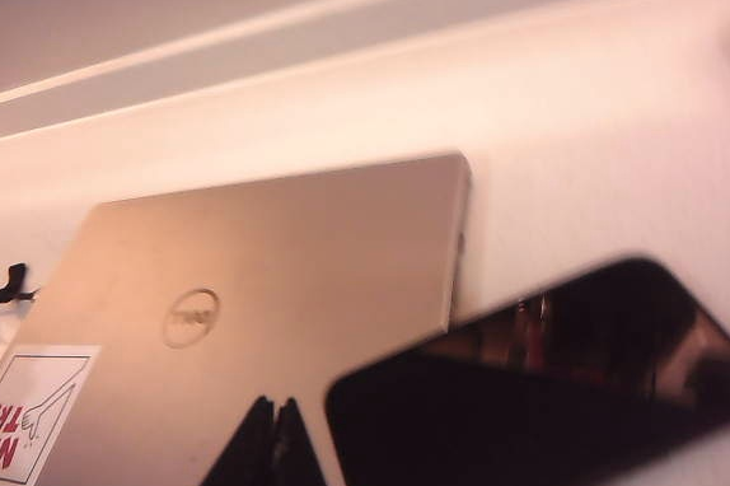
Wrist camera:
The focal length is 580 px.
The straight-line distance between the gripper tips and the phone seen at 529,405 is 18 cm.
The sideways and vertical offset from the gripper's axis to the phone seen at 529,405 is 9 cm to the right and 12 cm down.
